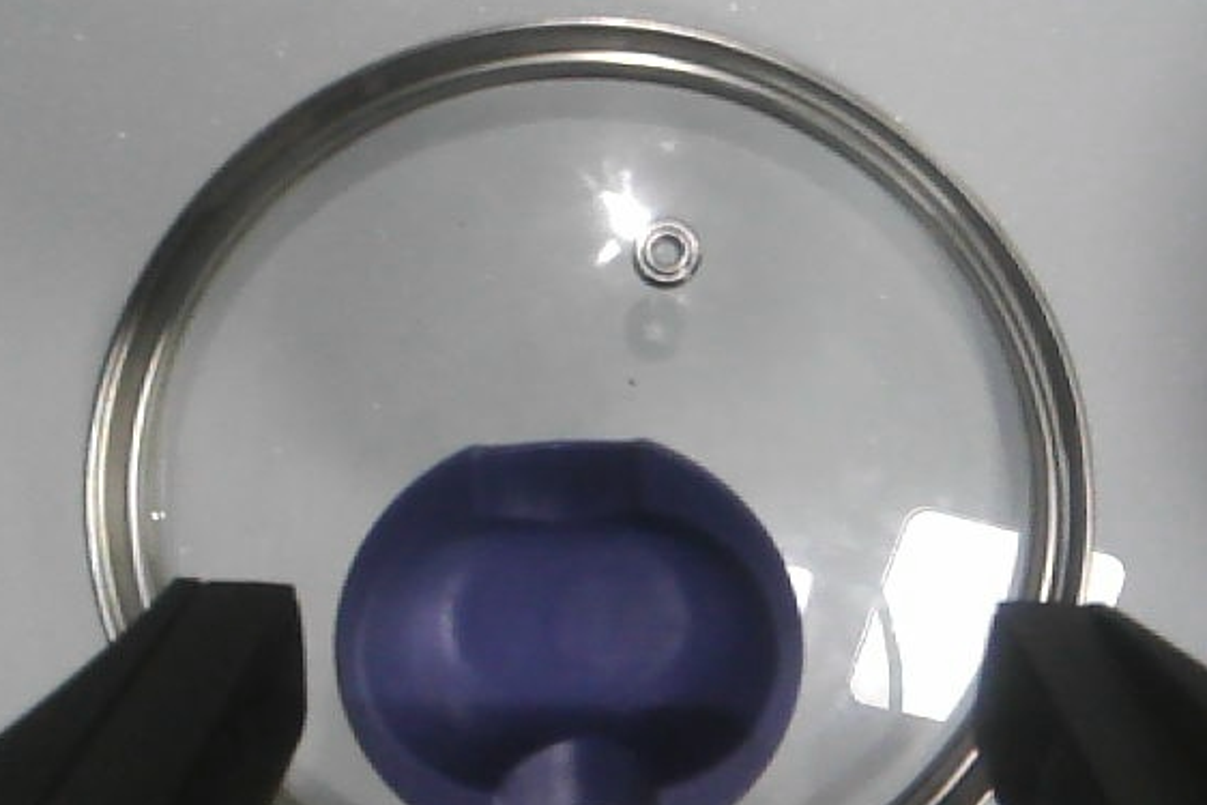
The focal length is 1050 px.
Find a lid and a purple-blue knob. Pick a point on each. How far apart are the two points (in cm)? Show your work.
Lid: at (587, 503), depth ≈ 14.0 cm
Purple-blue knob: at (565, 642), depth ≈ 14.6 cm
Gap across the image ≈ 2.0 cm
Depth gap = 14.6 − 14.0 = 0.6 cm
Total distance = √(gap across the image² + depth gap²) = √(2.0² + 0.6²) = 2.1 cm
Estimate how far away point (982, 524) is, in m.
0.191
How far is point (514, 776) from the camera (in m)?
0.145
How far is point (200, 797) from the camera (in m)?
0.079
